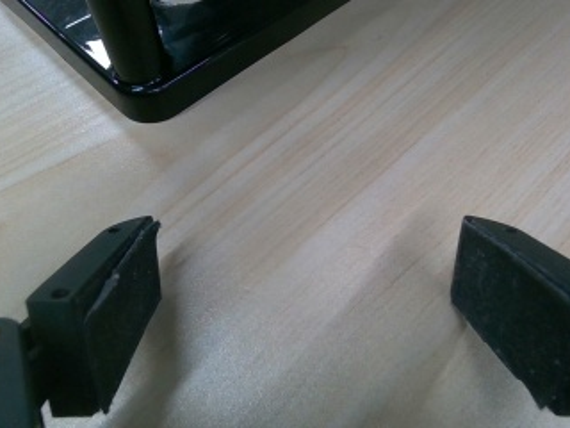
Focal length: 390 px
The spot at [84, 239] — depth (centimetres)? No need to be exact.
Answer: 11
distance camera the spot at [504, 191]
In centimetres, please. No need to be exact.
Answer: 12
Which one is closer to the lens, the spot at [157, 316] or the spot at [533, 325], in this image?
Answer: spot at [533, 325]
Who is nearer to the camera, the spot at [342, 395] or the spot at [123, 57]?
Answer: spot at [342, 395]
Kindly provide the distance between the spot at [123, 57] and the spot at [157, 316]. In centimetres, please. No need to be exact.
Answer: 8
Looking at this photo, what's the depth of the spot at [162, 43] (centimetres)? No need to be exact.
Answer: 13
